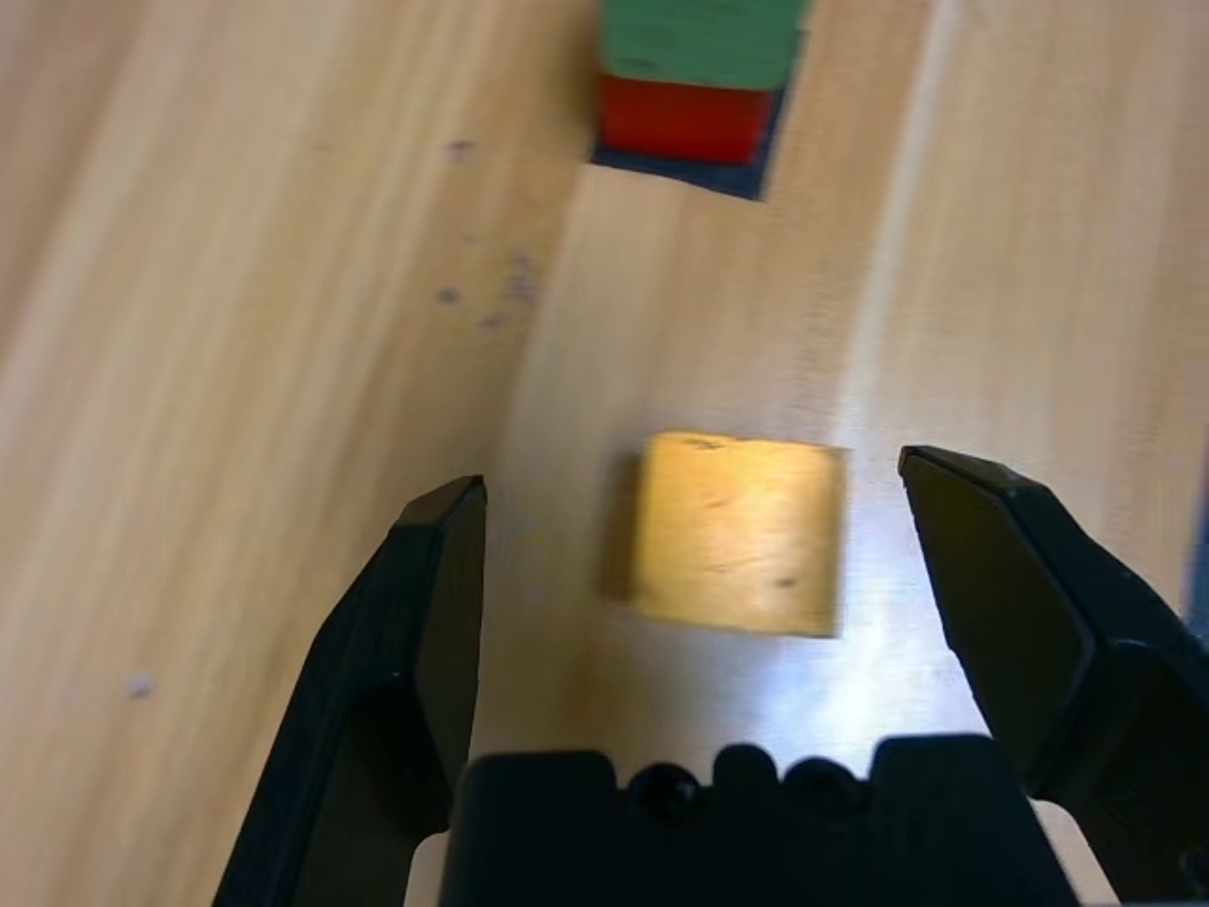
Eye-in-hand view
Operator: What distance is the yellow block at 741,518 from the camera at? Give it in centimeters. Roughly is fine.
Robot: 15 cm.
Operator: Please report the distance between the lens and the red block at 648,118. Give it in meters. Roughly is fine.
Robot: 0.19 m.
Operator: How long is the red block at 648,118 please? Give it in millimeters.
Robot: 42 mm.
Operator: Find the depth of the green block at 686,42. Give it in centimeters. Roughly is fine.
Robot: 17 cm.
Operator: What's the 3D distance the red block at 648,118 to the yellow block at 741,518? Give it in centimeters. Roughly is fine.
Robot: 11 cm.
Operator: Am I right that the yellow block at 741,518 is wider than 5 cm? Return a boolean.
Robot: False
